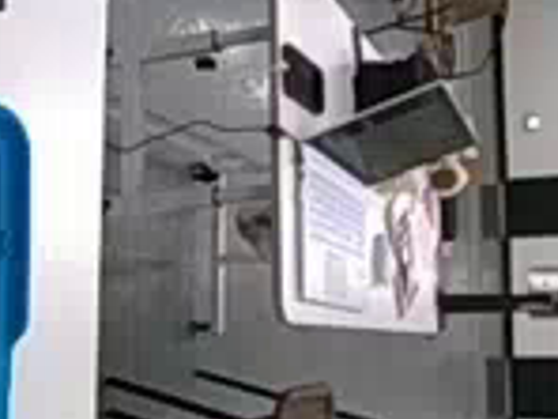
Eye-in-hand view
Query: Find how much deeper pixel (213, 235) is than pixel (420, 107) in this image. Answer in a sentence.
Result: I'd say 124 cm.
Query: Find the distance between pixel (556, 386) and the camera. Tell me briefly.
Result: Close to 847 cm.
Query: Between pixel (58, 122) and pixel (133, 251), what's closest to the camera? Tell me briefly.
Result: Pixel (58, 122).
